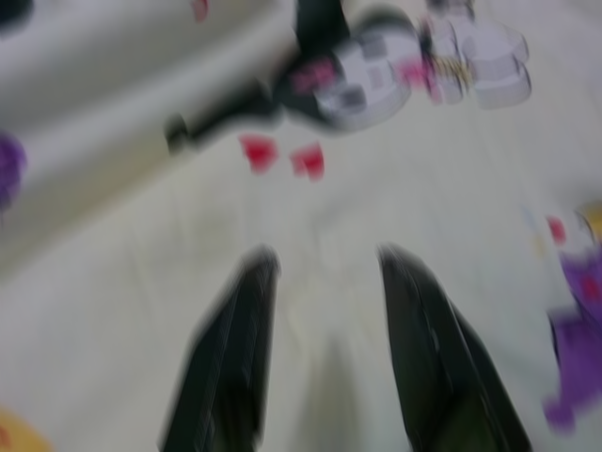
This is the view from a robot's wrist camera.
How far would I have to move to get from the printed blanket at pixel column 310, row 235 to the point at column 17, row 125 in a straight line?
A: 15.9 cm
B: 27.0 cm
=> A
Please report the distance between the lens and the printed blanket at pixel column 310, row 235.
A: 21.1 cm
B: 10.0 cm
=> A
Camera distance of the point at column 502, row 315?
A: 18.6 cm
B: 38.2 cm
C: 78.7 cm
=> A
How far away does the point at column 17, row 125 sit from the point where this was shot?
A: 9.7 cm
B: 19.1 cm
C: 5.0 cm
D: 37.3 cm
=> B
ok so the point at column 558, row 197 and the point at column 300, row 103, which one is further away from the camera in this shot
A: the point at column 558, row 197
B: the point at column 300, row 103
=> B
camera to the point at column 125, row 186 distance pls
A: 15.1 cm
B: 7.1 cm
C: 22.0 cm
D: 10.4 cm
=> C
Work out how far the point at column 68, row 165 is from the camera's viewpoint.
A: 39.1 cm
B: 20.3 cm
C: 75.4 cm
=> B
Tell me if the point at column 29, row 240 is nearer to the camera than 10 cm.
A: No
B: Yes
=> A
